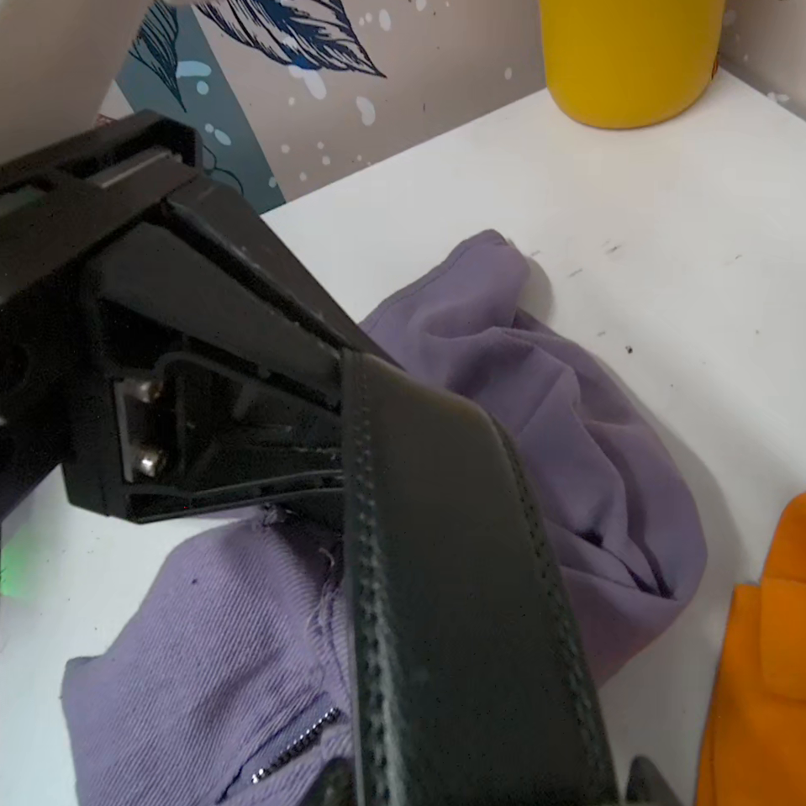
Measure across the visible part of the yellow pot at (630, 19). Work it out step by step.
Real size ~ 14.9 cm
Opposite edges: (543, 47), (717, 47)
Apparent size = 717 - 543 = 174 px
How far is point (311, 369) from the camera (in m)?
0.120
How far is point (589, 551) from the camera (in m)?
0.258
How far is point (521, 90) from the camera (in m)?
0.640
